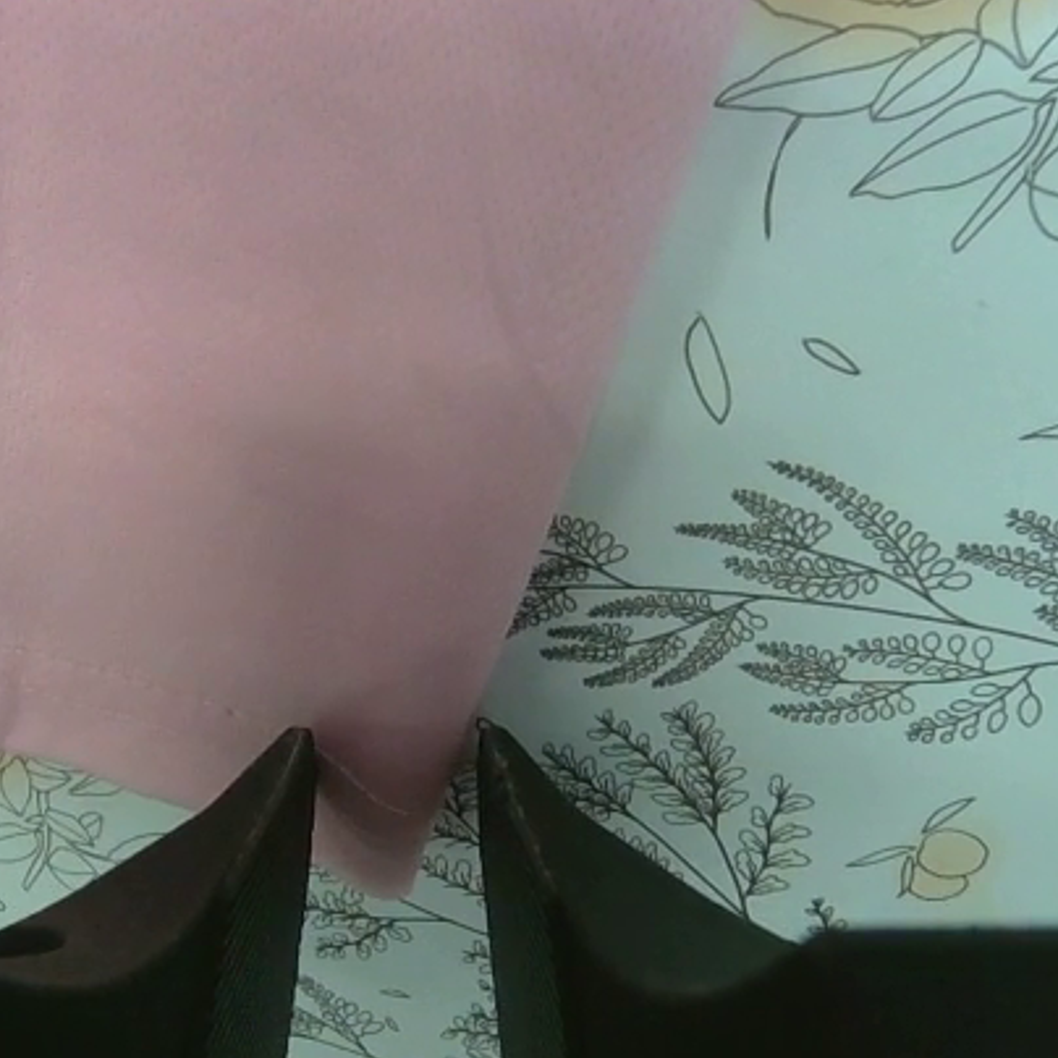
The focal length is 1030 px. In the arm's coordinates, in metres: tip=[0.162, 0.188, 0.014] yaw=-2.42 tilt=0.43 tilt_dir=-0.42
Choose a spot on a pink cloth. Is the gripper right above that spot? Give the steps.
Pink cloth: pixel (92, 367)
Spot straight below the gripper: (395, 752)
Offset right in the picture ≈ -0.038 m
Offset up in the picture ≈ 0.056 m
Picture right, in the arm's axes = (cos(yaw), sin(yaw)) = (cos(-2.42), sin(-2.42)) = (-0.751, -0.661)
Picture up, in the arm's axes = (-sin(yaw), cos(yaw)) = (0.661, -0.751)
Move = offset right · picture right + offset up · picture up = -0.038 · (-0.751, -0.661) + 0.056 · (0.661, -0.751) = (0.066, -0.017) m
Goal = tip + move = (0.162, 0.188) + (0.066, -0.017) = (0.228, 0.171) m
Distance to move = √(0.066² + (-0.017)²) = 0.068 m
Lined up (within 0.02 m)? 0.068 ≥ 0.02, so no
